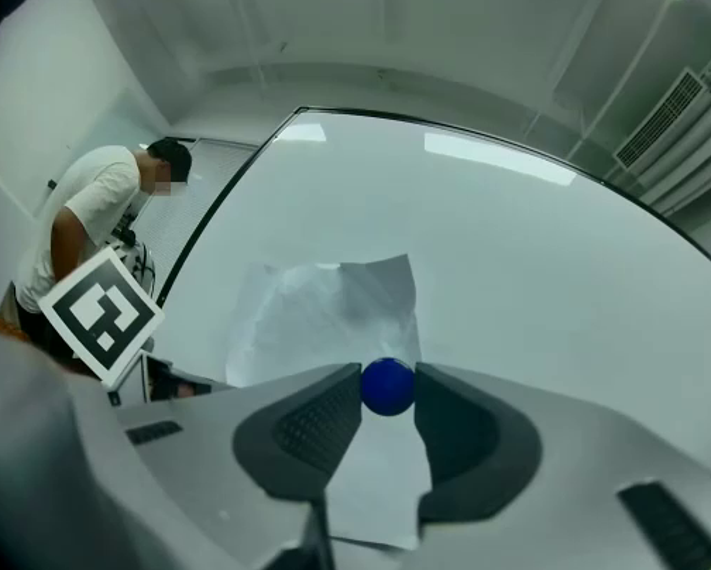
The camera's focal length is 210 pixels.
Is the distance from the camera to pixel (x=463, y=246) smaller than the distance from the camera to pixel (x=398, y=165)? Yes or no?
yes
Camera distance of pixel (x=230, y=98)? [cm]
201.6 cm
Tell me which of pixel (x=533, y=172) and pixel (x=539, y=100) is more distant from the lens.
pixel (x=539, y=100)
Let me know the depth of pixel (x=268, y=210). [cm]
28.2 cm
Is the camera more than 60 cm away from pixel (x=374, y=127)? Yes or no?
no
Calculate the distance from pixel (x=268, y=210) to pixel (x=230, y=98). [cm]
327.6 cm
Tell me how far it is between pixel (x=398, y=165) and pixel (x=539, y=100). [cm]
191.7 cm
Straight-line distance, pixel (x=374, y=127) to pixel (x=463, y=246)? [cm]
25.8 cm
